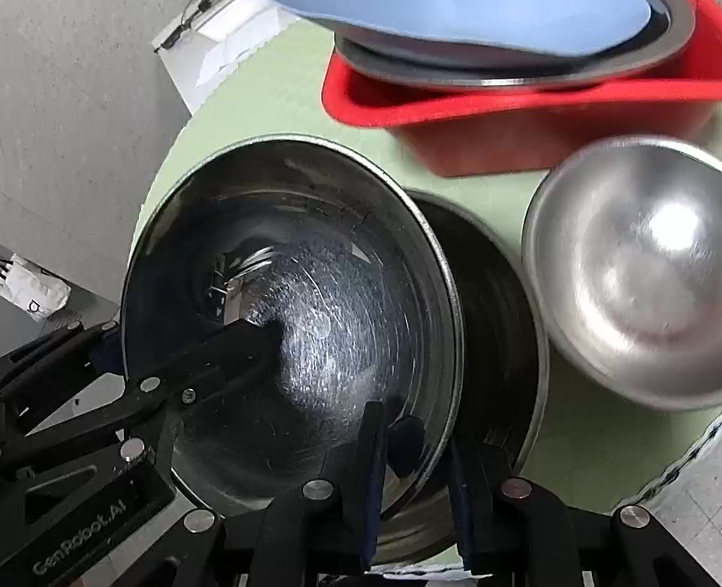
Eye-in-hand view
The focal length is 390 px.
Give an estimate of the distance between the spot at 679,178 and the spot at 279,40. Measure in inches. approx. 18.2 inches
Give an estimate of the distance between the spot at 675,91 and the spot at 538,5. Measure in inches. approx. 5.0 inches
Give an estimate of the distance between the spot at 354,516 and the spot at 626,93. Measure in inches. approx. 6.3 inches
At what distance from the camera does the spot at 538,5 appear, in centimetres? approx. 17.3 centimetres
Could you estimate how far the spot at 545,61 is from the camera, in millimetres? approx. 114 millimetres
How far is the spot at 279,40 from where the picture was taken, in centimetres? approx. 40.8 centimetres
